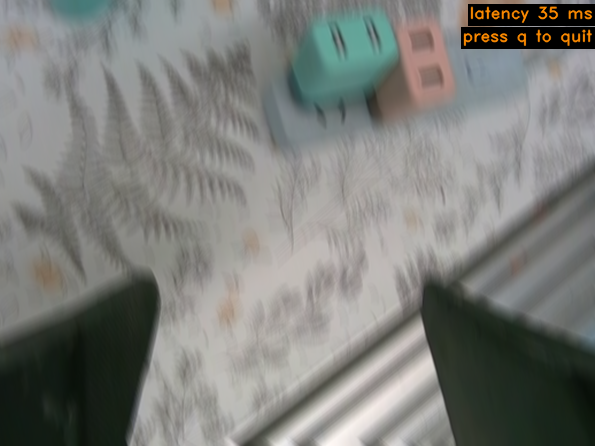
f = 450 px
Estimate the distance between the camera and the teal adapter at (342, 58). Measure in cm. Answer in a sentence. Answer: Its depth is about 20.3cm.
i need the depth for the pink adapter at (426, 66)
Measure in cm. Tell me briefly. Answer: About 21.8cm.
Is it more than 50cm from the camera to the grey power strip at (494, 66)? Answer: no
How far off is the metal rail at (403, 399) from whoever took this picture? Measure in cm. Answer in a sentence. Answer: It's roughly 28.9cm from the lens.
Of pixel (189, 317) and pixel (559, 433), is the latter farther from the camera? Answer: no
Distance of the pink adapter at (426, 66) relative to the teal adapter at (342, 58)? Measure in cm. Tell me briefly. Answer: Roughly 4.4cm in a straight line.
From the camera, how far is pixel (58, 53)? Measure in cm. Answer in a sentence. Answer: It's about 23.2cm away.
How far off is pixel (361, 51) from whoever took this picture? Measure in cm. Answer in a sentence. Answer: I'd say 20.5cm.
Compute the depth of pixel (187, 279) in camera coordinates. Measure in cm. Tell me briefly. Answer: 24.9cm from the camera.
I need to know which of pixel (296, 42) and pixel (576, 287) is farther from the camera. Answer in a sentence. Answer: Pixel (576, 287), it's more distant.
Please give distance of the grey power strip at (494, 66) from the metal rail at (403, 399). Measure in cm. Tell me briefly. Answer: Looks like 22.0cm.
